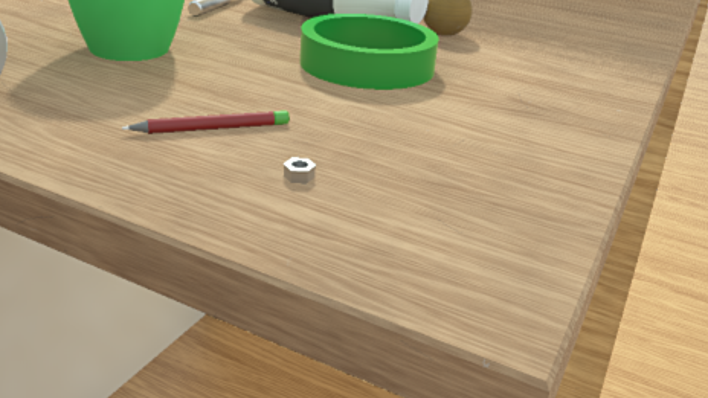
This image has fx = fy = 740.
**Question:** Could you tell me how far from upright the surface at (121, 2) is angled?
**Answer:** 10 deg

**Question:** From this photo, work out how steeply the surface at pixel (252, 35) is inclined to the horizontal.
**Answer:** 0 deg

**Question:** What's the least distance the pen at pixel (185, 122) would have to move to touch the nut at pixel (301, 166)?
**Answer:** 5.1 centimetres

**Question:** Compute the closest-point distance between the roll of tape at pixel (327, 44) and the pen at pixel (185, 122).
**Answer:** 7.0 centimetres

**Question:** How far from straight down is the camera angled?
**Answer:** 61 deg

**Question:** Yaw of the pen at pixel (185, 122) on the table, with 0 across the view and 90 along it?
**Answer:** 20 deg

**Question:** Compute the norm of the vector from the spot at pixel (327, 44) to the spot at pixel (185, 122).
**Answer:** 11.9 centimetres

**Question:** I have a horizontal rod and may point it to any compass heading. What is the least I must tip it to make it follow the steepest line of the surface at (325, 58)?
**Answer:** 90 deg

